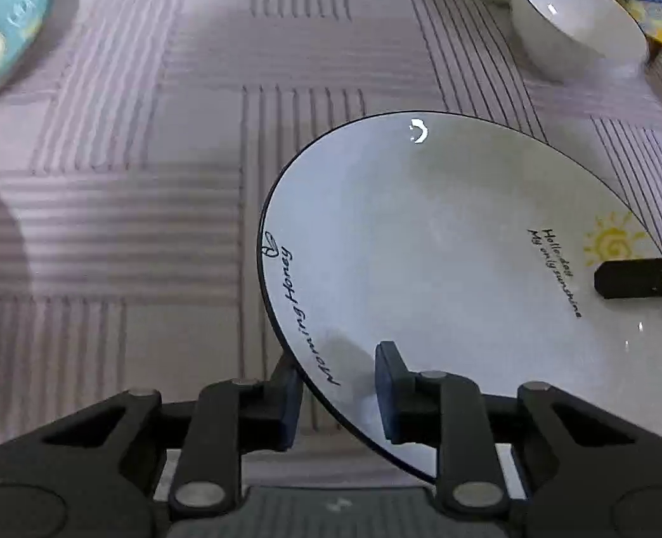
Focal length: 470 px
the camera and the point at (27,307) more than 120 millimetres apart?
Yes
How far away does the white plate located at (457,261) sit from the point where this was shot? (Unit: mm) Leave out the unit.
218
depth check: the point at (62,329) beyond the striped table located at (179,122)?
No
